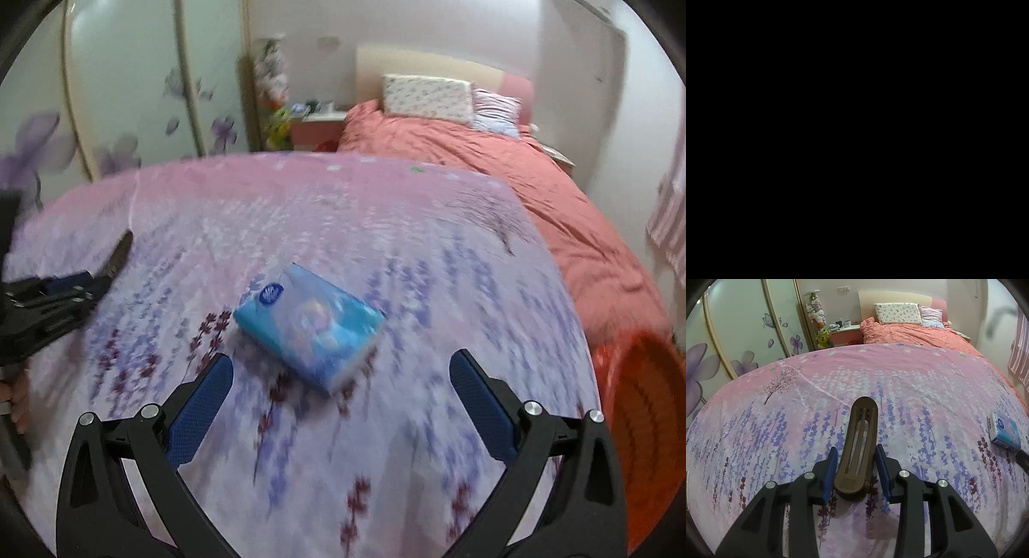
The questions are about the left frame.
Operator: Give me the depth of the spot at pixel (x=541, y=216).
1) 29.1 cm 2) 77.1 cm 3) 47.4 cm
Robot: 2
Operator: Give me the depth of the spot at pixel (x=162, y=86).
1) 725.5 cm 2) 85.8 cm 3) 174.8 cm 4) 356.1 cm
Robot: 2
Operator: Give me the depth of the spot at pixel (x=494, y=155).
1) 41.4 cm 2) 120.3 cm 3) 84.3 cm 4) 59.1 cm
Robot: 2
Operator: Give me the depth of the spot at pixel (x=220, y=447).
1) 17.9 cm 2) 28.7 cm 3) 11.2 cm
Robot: 3
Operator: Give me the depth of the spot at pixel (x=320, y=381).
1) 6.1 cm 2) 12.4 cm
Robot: 2
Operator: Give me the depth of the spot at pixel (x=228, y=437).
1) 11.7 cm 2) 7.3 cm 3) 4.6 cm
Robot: 1
